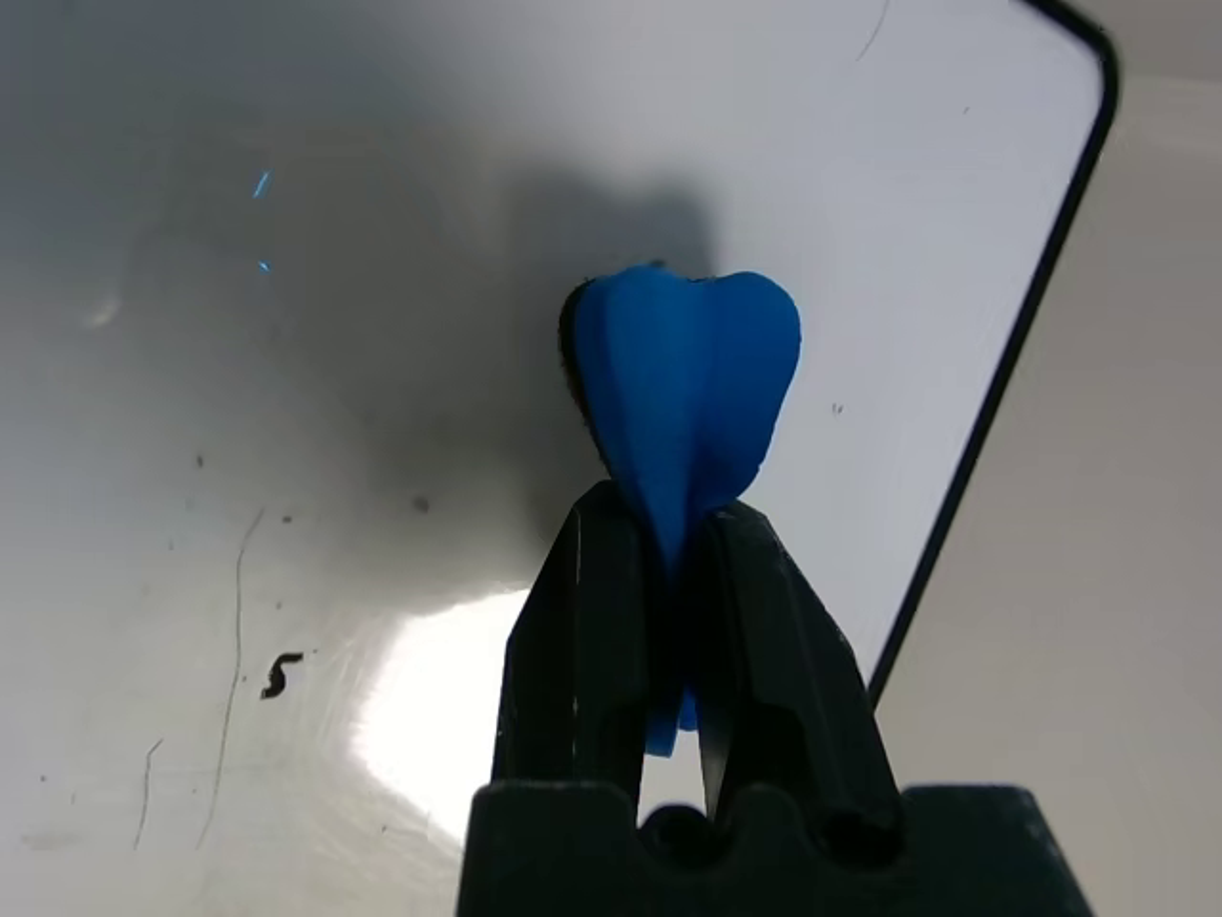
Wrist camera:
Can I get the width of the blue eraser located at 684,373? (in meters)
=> roughly 0.029 m
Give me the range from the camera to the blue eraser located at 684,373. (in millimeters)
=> 109 mm.
